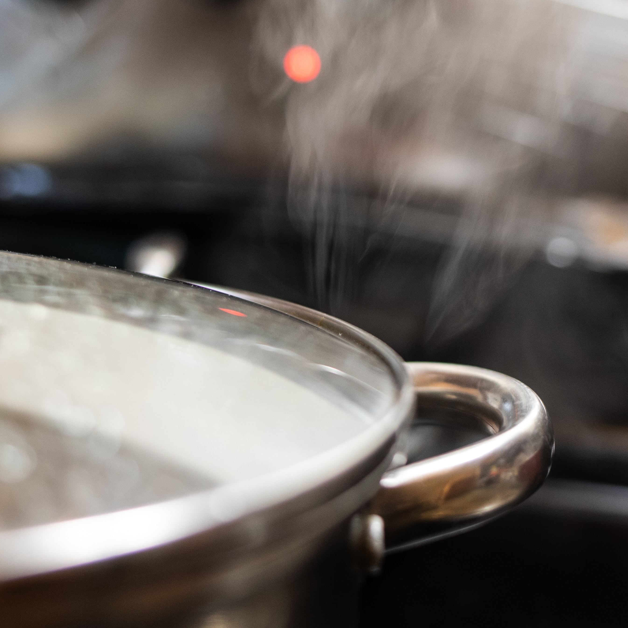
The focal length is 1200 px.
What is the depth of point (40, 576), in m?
0.234
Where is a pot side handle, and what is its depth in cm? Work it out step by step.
Position in the image: (469, 466)
Edge pixels: (375, 564), (524, 384)
Size in the image = sqrt((524 - 375)^2 + (564 - 384)^2) = 234 px
Physical size ≈ 6.3 cm
Depth = focal length * physical size / size in the image = 1200 * 6.3 / 234 = 32.3 cm
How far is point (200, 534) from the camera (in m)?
0.247
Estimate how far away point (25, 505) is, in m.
0.271
